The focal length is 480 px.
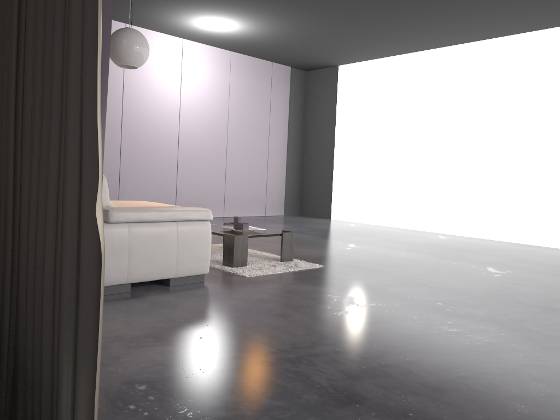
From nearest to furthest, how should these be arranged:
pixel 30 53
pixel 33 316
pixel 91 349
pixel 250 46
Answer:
1. pixel 91 349
2. pixel 33 316
3. pixel 30 53
4. pixel 250 46

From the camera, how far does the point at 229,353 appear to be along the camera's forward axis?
214 centimetres

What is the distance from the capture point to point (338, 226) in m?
8.18

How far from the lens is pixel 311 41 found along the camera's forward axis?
7844mm

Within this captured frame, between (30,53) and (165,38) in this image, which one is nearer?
(30,53)

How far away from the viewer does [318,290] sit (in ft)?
11.2

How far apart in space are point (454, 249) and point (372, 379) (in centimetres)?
435

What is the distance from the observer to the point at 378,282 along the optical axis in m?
3.78

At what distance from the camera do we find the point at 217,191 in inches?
341

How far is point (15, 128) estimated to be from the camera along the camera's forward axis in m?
1.43

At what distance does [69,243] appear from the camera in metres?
1.05

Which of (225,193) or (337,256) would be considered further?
(225,193)

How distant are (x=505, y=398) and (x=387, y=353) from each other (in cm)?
55

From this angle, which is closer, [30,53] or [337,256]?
[30,53]

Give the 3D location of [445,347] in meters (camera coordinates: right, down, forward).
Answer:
(0.80, 0.78, 2.34)

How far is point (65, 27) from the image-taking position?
1.11 meters

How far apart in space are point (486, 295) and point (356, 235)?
3364 mm

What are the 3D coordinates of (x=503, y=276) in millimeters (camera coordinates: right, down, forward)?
(1964, 800, 4259)

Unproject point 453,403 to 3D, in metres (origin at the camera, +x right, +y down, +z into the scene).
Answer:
(0.62, 0.79, 1.75)

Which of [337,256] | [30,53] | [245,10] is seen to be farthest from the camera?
[245,10]

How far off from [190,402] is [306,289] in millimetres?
1829

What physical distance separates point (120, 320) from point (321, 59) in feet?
24.1

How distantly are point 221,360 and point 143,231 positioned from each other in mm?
1333
